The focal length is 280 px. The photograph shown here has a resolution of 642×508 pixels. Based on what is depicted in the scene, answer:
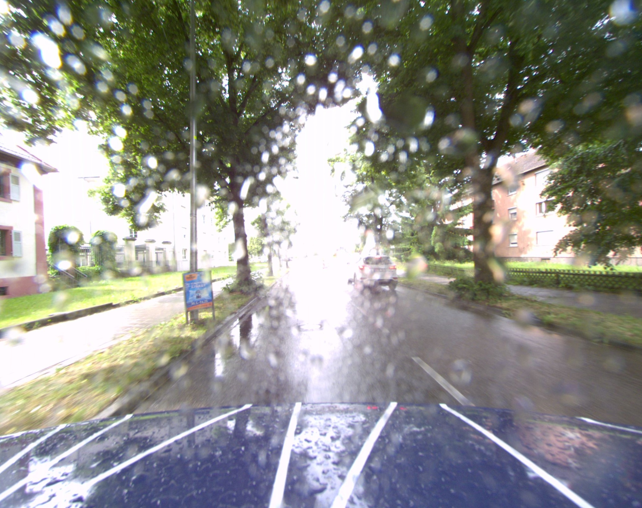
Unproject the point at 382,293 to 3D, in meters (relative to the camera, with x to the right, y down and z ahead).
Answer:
(2.64, 1.78, 12.78)

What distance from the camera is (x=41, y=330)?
5967mm

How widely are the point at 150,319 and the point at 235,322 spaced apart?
243 cm

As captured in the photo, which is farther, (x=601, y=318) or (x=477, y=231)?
(x=477, y=231)

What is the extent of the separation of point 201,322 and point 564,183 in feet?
57.1

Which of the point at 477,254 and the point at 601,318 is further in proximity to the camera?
the point at 477,254

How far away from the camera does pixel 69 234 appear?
653 inches

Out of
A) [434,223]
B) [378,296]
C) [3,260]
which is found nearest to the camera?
[378,296]

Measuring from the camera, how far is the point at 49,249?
16.2 metres

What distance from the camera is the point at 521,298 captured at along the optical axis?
30.0 feet

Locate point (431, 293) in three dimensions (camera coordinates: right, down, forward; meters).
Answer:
(4.52, 1.64, 12.16)

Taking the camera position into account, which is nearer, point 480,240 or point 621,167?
point 480,240

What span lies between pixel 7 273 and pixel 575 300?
2413cm

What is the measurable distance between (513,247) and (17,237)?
4044 cm

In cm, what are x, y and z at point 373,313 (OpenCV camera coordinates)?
(147, 174, 833)

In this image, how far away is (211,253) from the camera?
44.5 meters

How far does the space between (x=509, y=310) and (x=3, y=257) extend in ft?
71.9

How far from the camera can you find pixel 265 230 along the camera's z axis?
72.7 feet

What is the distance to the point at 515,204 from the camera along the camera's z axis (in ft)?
103

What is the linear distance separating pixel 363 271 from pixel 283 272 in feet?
60.3

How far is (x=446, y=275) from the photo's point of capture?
1955 centimetres

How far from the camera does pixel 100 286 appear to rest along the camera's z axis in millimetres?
16542

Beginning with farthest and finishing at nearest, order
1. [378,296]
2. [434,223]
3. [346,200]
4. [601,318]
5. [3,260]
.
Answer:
1. [434,223]
2. [346,200]
3. [3,260]
4. [378,296]
5. [601,318]
